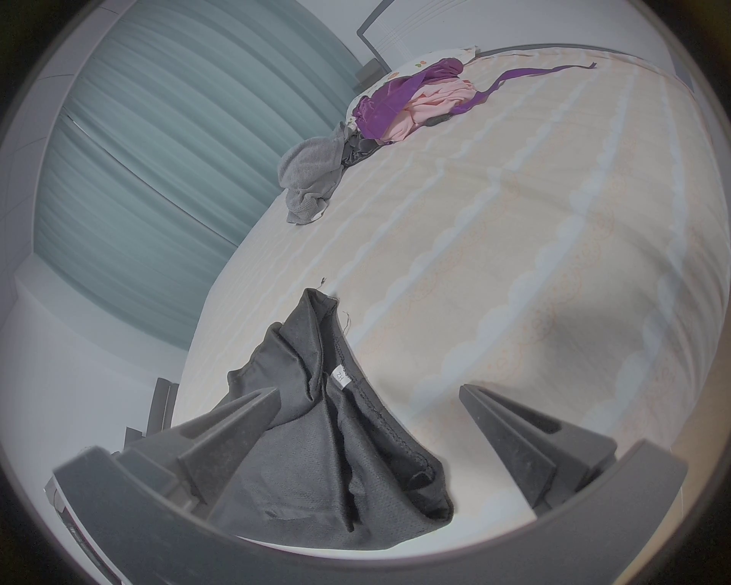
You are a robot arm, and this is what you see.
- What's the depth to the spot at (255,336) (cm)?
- Estimated at 29.5 centimetres.
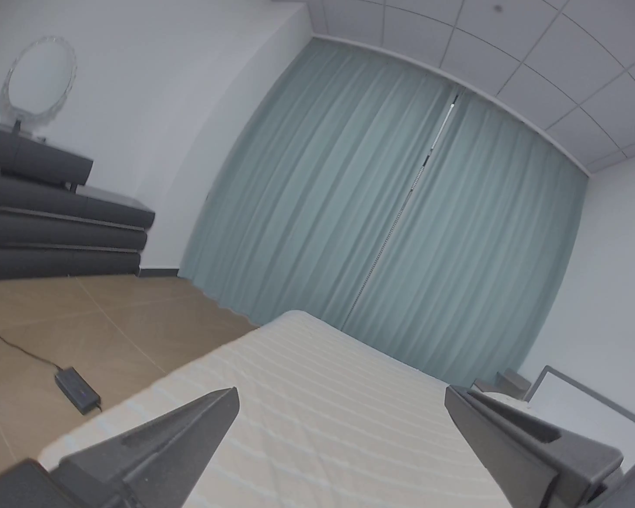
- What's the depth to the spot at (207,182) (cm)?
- Estimated at 199.0 centimetres.
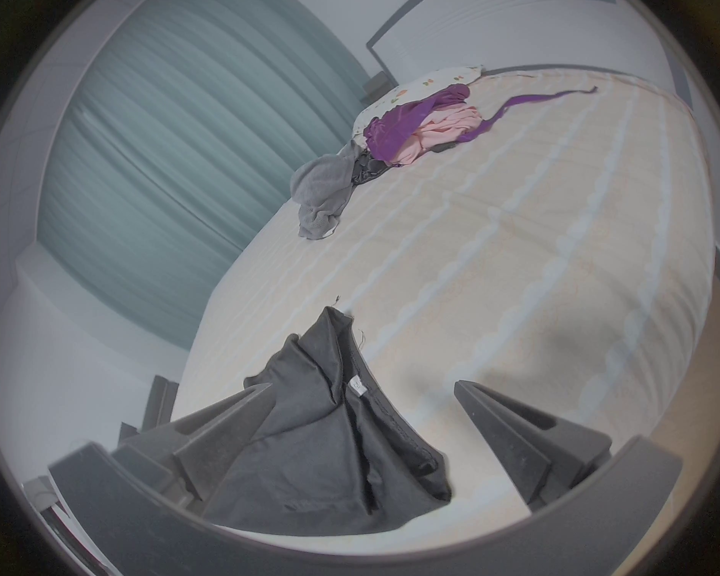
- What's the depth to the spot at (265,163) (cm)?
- Estimated at 122.0 centimetres.
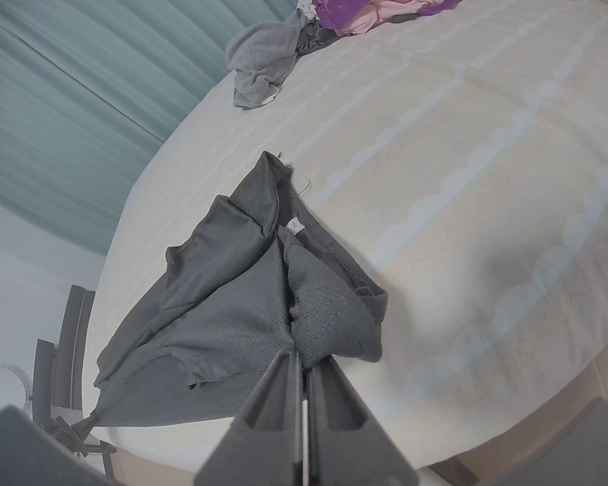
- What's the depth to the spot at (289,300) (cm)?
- Estimated at 13.6 centimetres.
